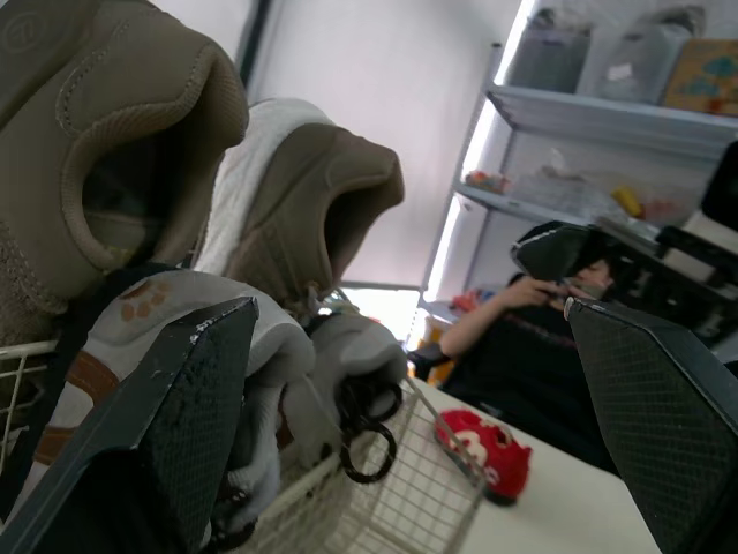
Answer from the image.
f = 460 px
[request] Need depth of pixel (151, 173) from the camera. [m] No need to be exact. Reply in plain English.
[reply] Seen from the camera, pixel (151, 173) lies at a depth of 0.17m.
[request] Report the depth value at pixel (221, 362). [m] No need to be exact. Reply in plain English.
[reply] Judging by eye, pixel (221, 362) is 0.08m from the camera.
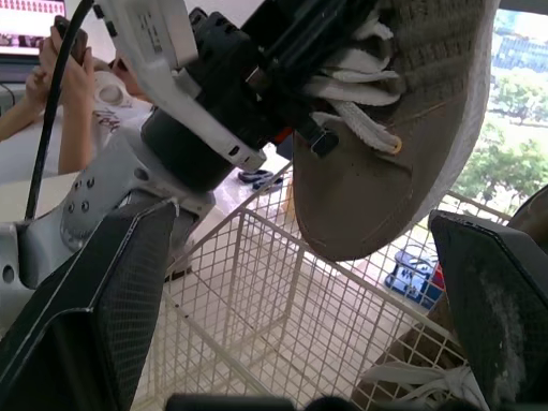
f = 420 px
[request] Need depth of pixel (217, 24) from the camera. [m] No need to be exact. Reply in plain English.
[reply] Seen from the camera, pixel (217, 24) lies at a depth of 0.17m.
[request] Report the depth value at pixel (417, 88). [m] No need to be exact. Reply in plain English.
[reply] Judging by eye, pixel (417, 88) is 0.16m from the camera.
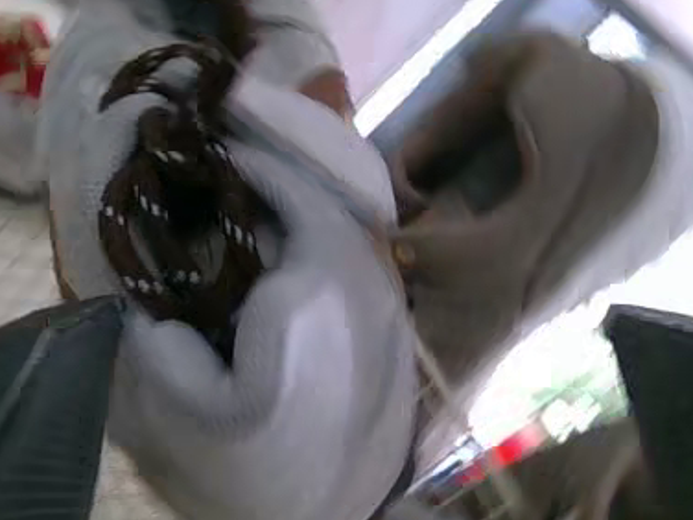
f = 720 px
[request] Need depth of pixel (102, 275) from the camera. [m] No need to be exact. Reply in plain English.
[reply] Seen from the camera, pixel (102, 275) lies at a depth of 0.12m.
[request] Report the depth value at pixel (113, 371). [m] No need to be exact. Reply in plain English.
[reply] Judging by eye, pixel (113, 371) is 0.10m from the camera.
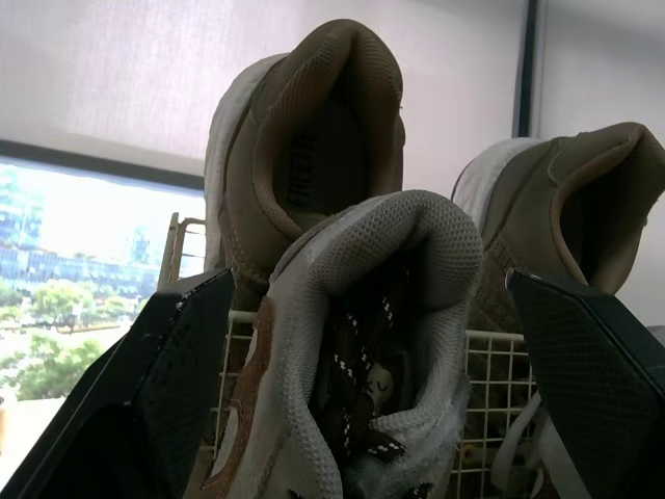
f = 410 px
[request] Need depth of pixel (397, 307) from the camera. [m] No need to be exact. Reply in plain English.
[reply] Seen from the camera, pixel (397, 307) lies at a depth of 0.10m.
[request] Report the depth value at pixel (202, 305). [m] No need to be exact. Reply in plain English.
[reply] Judging by eye, pixel (202, 305) is 0.08m from the camera.
